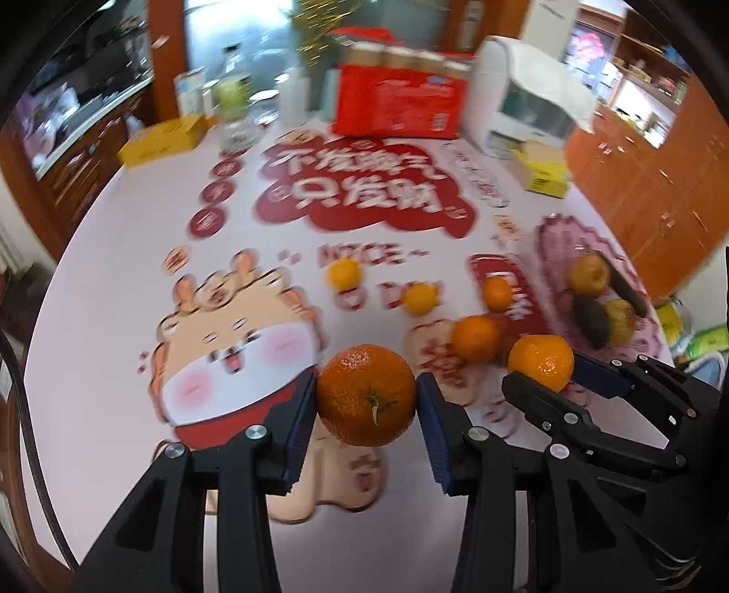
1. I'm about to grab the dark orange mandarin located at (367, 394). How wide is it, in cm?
3.8
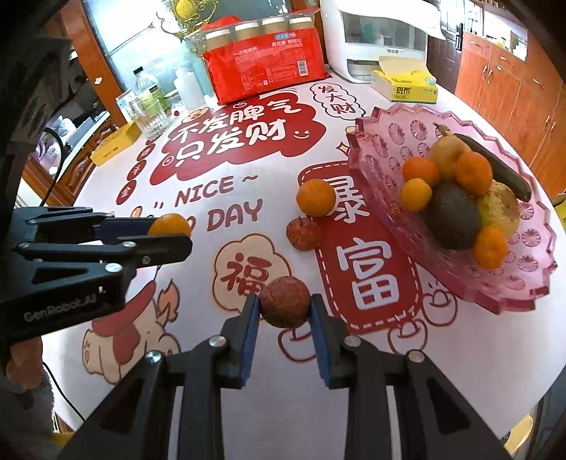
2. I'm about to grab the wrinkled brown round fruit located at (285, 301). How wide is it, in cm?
2.7
